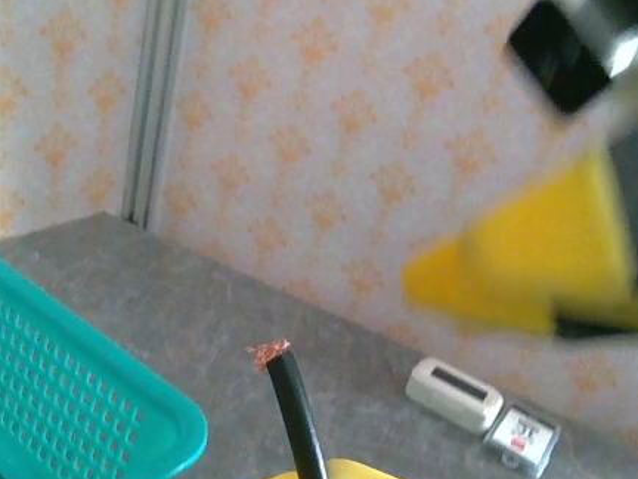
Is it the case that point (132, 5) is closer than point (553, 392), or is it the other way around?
point (553, 392)

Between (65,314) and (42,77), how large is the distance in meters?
0.372

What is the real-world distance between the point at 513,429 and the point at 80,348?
1.304ft

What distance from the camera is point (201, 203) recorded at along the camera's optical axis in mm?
805

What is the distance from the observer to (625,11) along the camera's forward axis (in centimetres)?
18.8

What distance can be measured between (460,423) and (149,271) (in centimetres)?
37.8

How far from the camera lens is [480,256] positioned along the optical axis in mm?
144

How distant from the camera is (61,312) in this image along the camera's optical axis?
36.5 cm

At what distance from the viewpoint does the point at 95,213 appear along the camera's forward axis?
77.4 centimetres

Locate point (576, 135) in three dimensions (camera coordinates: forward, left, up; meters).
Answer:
(0.595, -0.262, 0.106)

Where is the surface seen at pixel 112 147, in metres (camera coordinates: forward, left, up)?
(0.766, 0.268, 0.120)

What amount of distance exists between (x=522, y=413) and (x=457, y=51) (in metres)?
0.381

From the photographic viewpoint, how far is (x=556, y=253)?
5.24 inches

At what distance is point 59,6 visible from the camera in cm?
62.2

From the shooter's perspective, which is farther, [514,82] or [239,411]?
[514,82]

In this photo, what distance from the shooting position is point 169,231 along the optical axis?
0.840 metres

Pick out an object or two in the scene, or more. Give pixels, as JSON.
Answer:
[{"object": "black cable", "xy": [300, 441]}]

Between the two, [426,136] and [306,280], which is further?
[306,280]
